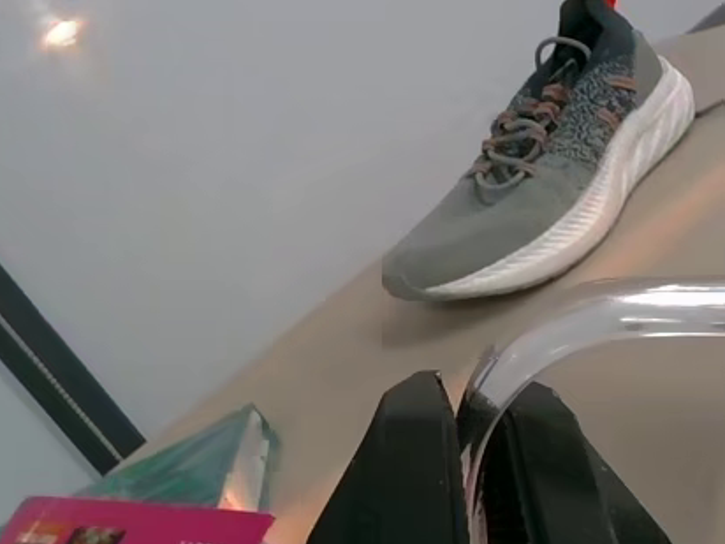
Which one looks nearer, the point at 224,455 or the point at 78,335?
the point at 224,455

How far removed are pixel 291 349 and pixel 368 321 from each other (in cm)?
7.0

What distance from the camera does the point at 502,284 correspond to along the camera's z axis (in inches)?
15.12

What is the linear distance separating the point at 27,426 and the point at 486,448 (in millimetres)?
684

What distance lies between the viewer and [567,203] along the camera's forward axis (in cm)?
39.5

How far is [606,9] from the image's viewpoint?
461mm

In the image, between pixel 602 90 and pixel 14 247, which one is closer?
pixel 602 90

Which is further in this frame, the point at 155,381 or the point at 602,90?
the point at 155,381

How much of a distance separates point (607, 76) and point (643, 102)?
0.028 metres

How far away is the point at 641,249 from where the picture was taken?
0.373 meters

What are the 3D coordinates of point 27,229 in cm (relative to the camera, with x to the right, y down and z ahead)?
(-30.6, -3.8, 65.7)

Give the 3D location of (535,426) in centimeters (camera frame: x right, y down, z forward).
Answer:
(1.9, 1.7, 7.6)

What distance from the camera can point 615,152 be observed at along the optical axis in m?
0.420

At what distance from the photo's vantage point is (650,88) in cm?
44.2

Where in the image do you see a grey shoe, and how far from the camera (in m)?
[544, 155], 0.416 m

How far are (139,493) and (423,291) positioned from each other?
0.187 meters

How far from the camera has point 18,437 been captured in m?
0.658

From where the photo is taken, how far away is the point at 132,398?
2.285 ft
